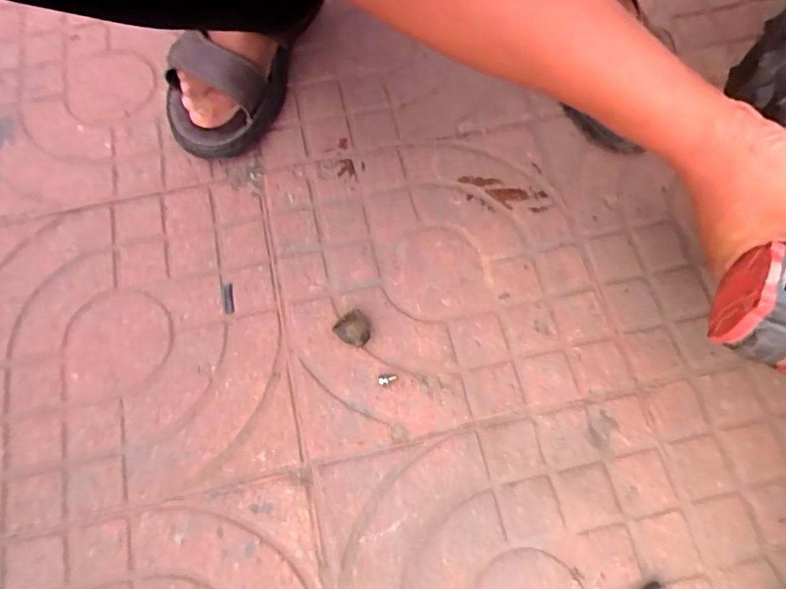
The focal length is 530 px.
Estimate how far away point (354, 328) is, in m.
0.463
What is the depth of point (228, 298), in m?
0.504
